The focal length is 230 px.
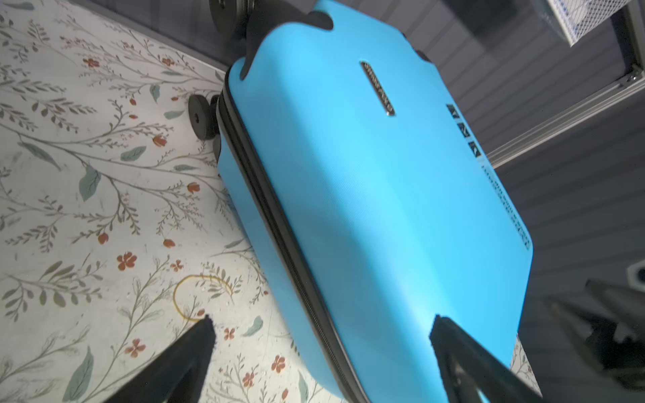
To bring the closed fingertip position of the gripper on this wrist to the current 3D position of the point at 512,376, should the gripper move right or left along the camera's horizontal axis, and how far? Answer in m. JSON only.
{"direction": "right", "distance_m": 0.053}

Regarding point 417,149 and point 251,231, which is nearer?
point 417,149

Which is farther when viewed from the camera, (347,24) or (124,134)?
(124,134)

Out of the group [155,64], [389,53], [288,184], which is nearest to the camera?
[288,184]

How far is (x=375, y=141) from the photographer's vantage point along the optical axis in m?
0.17

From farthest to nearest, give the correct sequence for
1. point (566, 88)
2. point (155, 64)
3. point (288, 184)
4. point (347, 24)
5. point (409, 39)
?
point (566, 88) > point (409, 39) > point (155, 64) > point (347, 24) > point (288, 184)

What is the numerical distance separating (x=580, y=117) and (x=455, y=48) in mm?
448

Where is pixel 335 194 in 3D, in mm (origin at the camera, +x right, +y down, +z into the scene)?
(9, -5, 156)

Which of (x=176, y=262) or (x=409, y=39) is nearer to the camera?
(x=176, y=262)

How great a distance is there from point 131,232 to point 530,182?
0.93 m

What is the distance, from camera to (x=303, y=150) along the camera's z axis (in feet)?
0.54

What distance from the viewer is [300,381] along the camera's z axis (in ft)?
0.90

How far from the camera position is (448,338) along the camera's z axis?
0.08 meters

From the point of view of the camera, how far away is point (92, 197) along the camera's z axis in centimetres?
24.1

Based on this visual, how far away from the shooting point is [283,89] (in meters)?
0.16

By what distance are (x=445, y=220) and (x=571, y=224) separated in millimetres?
672

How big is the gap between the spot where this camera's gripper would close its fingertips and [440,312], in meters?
0.09

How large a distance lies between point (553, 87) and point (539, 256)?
0.41 m

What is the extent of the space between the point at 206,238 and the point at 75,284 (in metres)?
0.12

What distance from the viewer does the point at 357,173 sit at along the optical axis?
6.10 inches

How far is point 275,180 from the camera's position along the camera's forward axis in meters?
0.19

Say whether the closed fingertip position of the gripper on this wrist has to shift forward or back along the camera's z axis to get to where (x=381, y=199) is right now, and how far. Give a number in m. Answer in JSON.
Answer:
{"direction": "forward", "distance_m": 0.060}

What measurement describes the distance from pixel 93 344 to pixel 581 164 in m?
0.98

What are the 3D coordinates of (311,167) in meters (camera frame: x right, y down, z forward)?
(-0.008, -0.023, 0.164)

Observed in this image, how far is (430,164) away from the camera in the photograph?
20.6cm

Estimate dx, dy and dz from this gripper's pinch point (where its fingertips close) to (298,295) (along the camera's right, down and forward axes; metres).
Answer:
(-0.022, 0.030, 0.115)

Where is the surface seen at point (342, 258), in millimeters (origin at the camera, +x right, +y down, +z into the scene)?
(14, 39, 164)
